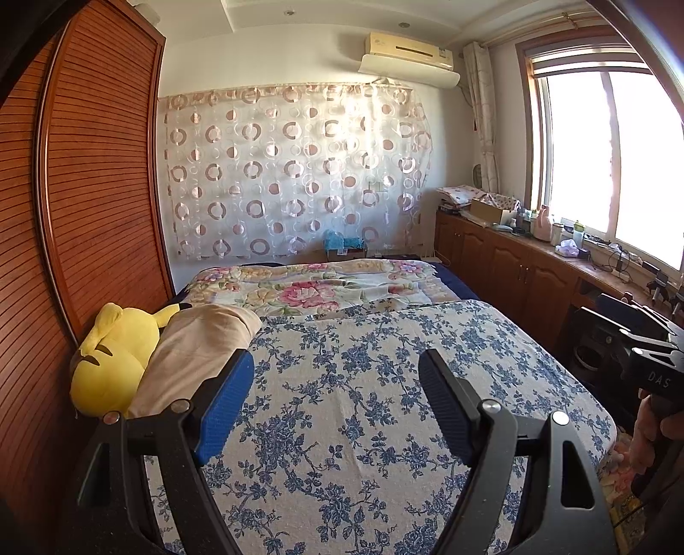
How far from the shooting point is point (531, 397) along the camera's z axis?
29.7cm

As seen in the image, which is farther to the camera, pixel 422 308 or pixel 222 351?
pixel 422 308

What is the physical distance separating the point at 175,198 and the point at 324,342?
2.060m

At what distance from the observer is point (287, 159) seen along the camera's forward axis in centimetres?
188.5

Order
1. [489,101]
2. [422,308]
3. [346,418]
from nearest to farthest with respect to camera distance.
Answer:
[346,418], [422,308], [489,101]

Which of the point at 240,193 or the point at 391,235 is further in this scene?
the point at 391,235

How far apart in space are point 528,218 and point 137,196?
93.66 inches

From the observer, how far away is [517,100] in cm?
133.6

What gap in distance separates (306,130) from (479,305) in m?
1.886

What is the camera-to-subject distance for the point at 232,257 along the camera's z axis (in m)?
2.107

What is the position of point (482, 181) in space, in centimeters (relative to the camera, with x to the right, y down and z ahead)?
(129.0, -92.9, 192.3)

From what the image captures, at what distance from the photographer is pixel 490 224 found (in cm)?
162.9

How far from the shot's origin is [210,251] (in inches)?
80.62

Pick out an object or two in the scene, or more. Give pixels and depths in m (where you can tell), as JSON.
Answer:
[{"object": "blue-flowered sheet", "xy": [384, 384], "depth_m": 0.358}, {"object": "round yellow plush toy", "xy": [113, 362]}, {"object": "pink floral quilt", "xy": [325, 290], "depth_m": 1.250}, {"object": "beige pillow", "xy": [197, 354], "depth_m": 0.324}]

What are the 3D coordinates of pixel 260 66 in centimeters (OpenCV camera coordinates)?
(-60.9, -179.5, 151.9)

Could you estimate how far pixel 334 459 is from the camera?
252mm

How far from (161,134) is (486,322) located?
2459 millimetres

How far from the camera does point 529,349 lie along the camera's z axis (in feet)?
1.309
